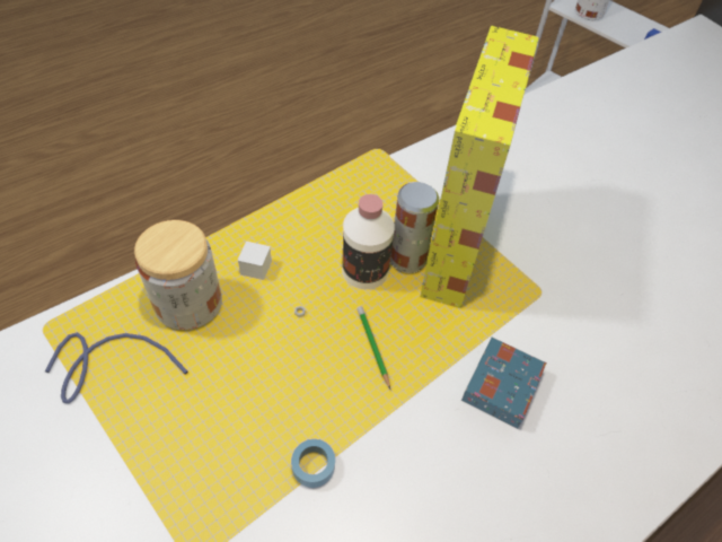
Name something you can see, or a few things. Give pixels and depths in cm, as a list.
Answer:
- can (413, 226): 79.8 cm
- bottle (367, 244): 78.5 cm

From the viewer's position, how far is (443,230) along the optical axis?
2.428 ft

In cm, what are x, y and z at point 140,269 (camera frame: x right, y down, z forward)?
(-25.2, -0.2, 73.9)

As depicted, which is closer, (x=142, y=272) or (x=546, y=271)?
(x=142, y=272)

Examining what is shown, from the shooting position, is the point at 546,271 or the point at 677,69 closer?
the point at 546,271

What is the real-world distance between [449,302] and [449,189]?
0.209 m

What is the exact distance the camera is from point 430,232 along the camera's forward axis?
32.28 inches

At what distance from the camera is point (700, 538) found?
96.9cm

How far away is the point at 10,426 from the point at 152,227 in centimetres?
27.1

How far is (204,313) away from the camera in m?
0.797

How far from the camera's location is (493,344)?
2.580 feet

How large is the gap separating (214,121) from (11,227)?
71.3 cm

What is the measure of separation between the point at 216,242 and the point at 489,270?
1.272 feet

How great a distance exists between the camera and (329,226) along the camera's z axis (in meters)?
0.927

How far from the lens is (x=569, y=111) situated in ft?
3.648

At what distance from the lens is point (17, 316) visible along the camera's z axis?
67.54 inches

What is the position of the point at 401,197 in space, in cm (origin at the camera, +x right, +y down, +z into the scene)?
(5.0, -9.2, 78.6)

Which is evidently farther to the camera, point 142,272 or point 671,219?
point 671,219
